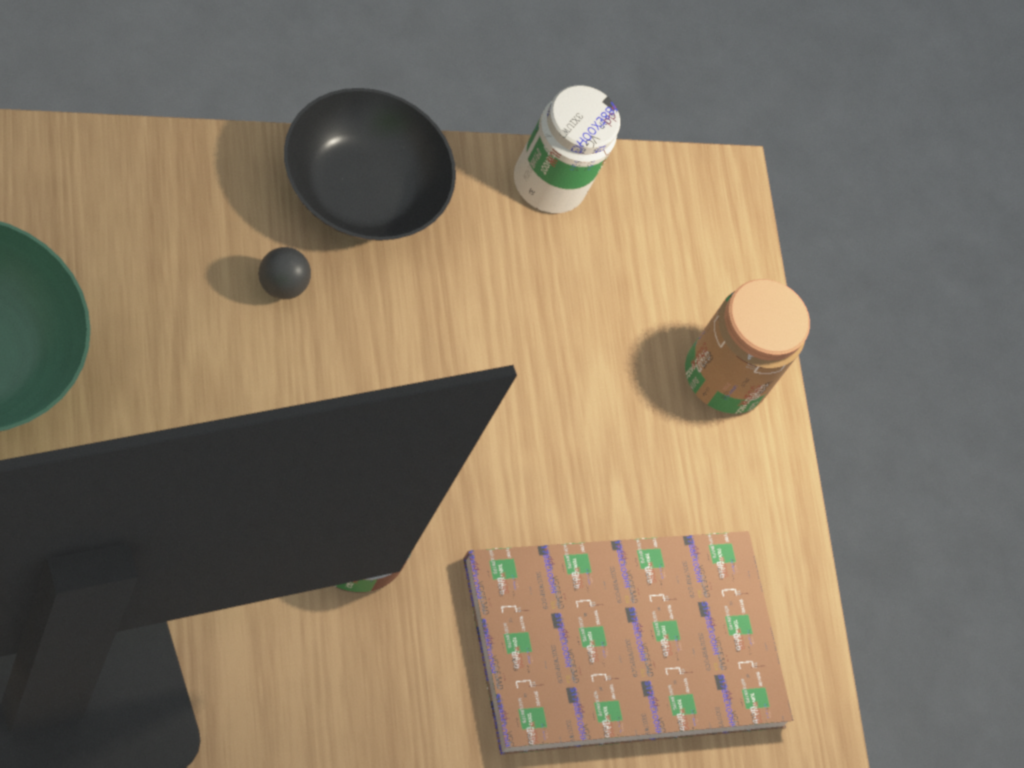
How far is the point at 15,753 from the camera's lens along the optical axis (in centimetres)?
205.2

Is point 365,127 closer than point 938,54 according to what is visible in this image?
Yes

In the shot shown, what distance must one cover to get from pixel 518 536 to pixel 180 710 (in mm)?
319

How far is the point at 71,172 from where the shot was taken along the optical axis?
2.29 m

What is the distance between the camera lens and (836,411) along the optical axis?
328.6cm

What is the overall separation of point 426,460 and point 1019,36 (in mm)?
1926

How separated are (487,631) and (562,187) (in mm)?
399

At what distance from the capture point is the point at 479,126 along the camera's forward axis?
3.33 meters

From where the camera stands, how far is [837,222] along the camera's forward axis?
11.186 ft

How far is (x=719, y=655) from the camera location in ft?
7.33

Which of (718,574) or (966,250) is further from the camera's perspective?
(966,250)

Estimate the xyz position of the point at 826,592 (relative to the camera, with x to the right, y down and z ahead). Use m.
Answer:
(0.257, 0.171, 2.307)

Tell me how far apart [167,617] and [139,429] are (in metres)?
0.23

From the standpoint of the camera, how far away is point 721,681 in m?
2.23

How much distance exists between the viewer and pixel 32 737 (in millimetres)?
2061

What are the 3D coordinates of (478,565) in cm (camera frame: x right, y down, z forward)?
(-2.6, 14.3, 221.3)

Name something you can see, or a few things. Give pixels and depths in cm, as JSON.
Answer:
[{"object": "ball", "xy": [284, 273], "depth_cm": 225.9}, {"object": "jar", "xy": [747, 346], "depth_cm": 226.7}]
